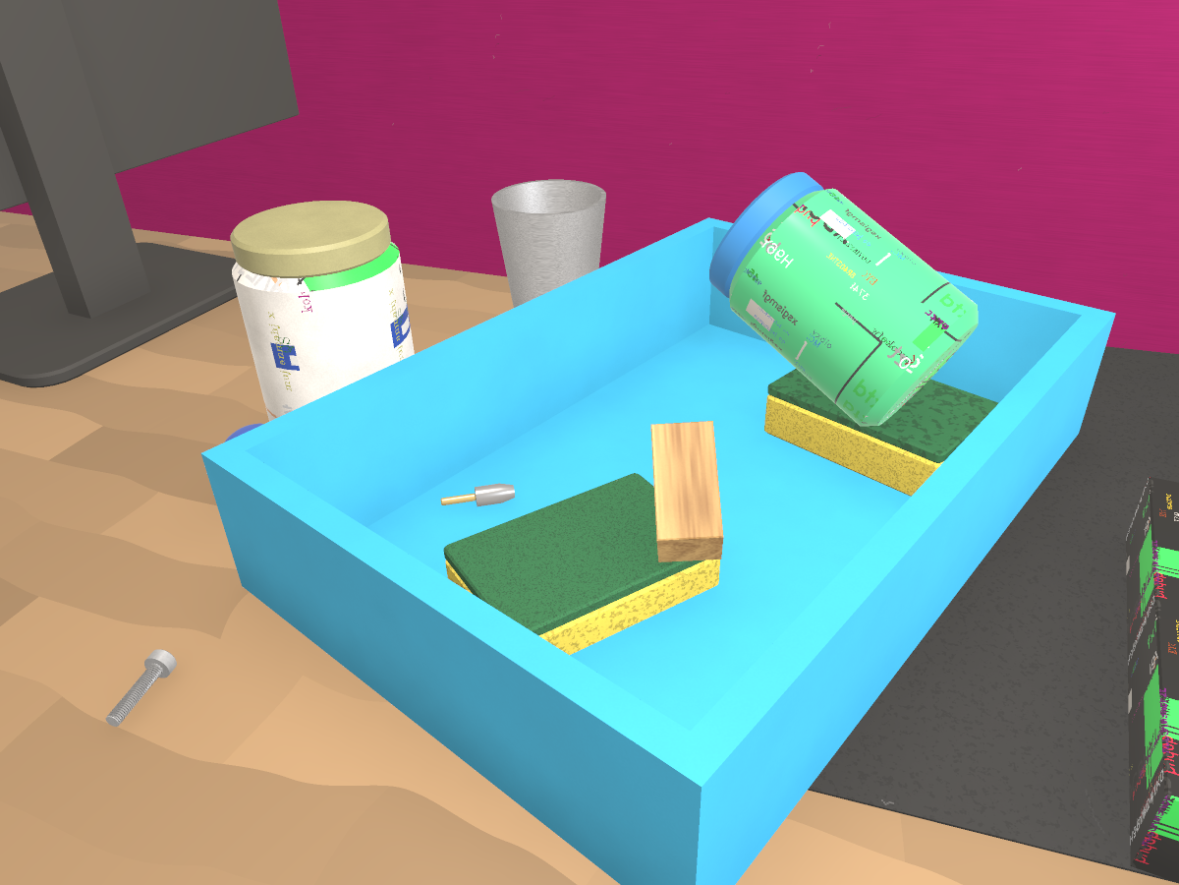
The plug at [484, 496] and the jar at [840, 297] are 20.0 cm apart.
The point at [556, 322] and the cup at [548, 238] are 8.8 cm apart.
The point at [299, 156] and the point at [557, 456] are 69.0 cm apart.
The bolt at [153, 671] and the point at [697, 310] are 40.7 cm apart.
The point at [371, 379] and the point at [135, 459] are 18.4 cm apart.
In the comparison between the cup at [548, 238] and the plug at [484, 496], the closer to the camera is the plug.
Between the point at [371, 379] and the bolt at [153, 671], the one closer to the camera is the bolt at [153, 671].
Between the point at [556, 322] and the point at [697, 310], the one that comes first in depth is the point at [556, 322].
